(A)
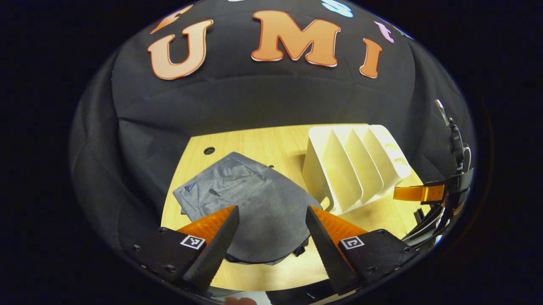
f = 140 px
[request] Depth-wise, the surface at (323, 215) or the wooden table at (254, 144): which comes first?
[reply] the surface at (323, 215)
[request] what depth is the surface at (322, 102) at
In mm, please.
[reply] approximately 607 mm
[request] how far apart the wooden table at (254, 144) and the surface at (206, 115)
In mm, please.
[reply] approximately 277 mm
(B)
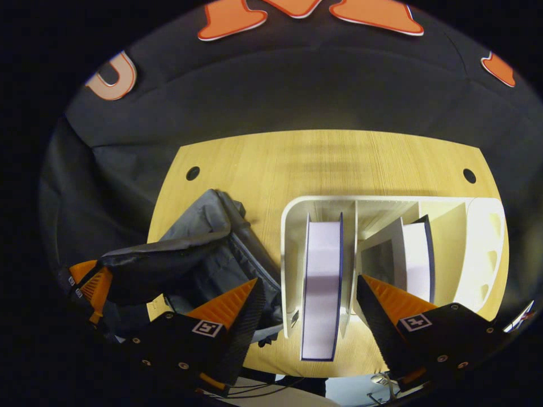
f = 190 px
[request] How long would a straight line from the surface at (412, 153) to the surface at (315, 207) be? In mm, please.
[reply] approximately 384 mm
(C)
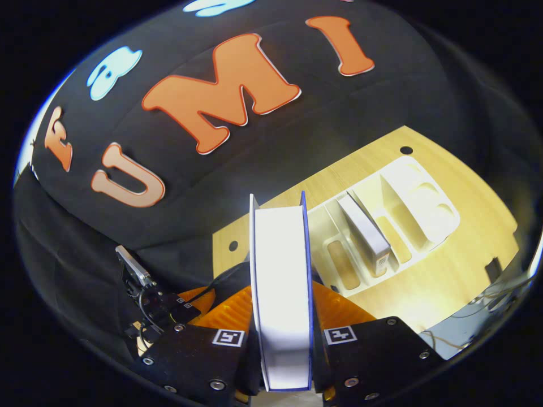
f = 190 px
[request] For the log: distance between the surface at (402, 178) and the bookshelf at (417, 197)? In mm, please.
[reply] approximately 67 mm
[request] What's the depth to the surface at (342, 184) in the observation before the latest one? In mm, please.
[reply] approximately 389 mm
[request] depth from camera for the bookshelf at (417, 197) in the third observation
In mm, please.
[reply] approximately 311 mm
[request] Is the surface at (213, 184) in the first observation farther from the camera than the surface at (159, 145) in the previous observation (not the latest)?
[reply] no
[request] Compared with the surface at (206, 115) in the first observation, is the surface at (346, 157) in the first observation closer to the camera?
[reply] yes
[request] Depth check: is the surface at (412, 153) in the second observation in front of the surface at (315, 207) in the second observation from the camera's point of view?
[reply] no
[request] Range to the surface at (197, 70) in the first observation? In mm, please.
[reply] approximately 359 mm
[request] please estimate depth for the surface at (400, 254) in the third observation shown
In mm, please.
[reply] approximately 391 mm
